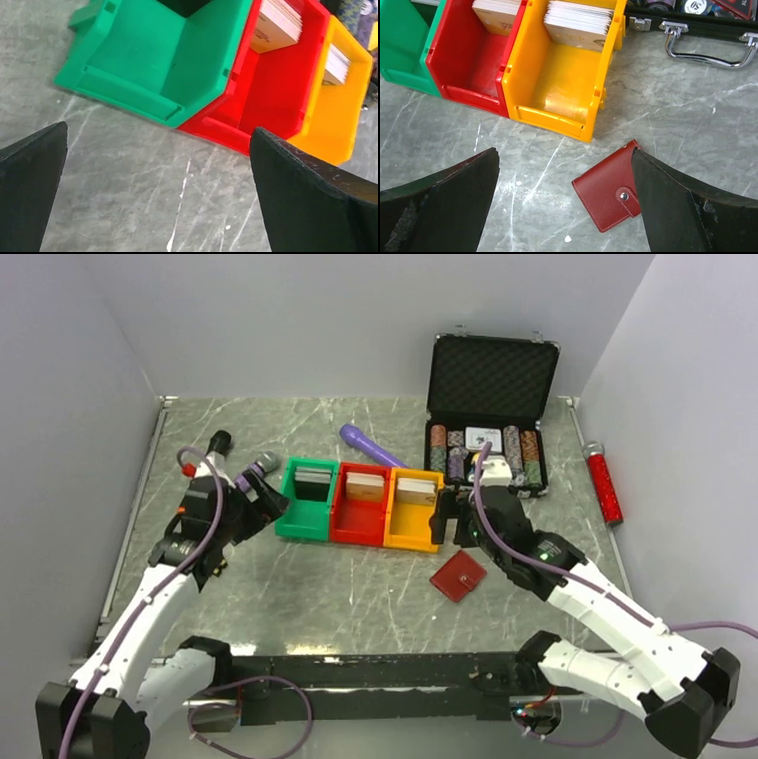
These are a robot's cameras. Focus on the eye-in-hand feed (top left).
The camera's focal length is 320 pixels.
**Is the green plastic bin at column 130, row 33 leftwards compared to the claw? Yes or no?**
Yes.

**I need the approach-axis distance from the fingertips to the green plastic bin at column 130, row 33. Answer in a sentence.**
The fingertips would draw even with the green plastic bin at column 130, row 33 after a forward move of 15.5 centimeters.

